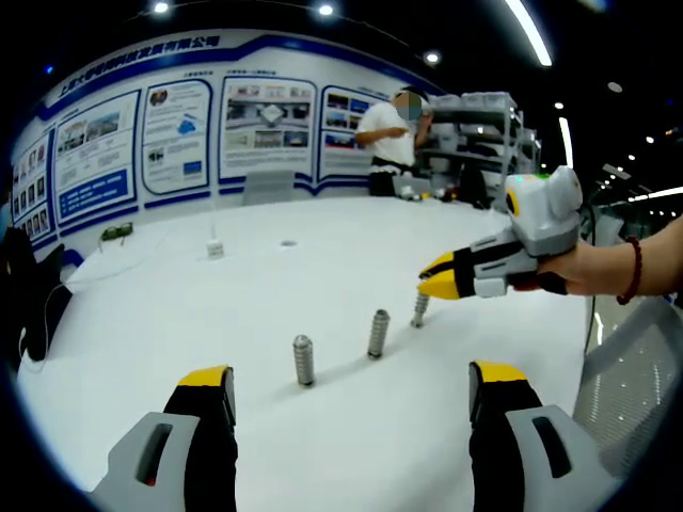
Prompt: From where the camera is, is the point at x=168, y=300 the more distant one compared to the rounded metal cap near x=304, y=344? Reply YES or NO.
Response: YES

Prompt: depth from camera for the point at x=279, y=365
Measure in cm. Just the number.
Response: 20.5

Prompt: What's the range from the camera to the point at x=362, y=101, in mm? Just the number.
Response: 2162

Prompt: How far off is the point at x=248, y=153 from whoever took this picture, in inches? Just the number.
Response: 70.7

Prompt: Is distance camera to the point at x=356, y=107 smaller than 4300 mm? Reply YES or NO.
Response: YES

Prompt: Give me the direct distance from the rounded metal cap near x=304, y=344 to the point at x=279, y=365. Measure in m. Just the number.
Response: 0.069

